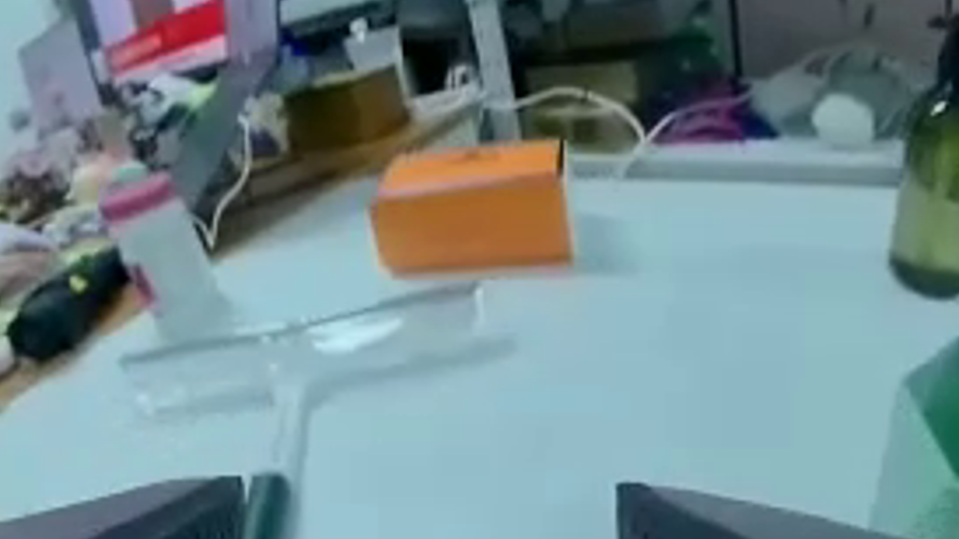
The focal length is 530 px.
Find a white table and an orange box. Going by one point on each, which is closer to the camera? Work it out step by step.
White table: pixel (712, 348), depth ≈ 29.4 cm
Orange box: pixel (474, 208), depth ≈ 41.4 cm
Comparison: 29.4 < 41.4
Closer: white table
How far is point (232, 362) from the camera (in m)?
0.352
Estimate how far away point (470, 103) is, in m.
1.027
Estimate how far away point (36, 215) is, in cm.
100.1
